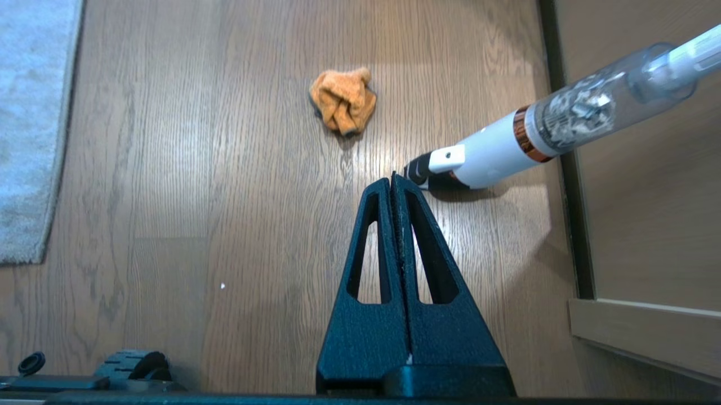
1. What is the distance between the camera and the orange-yellow cloth?
A) 14.3 inches B) 23.5 inches
B) 23.5 inches
2. Can the hand, opened 2 inches, get around the orange-yellow cloth?
A) Yes B) No
B) No
